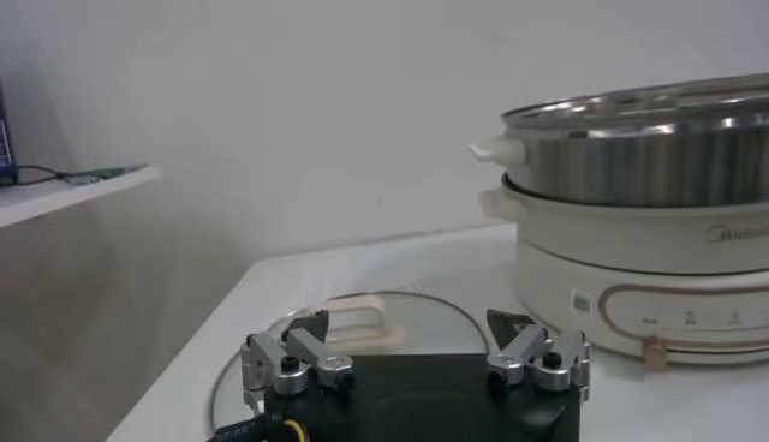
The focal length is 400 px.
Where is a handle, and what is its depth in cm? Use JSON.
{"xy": [500, 149], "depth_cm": 38.4}
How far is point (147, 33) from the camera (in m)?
0.660
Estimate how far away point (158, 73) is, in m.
0.678
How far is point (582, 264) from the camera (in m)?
0.349
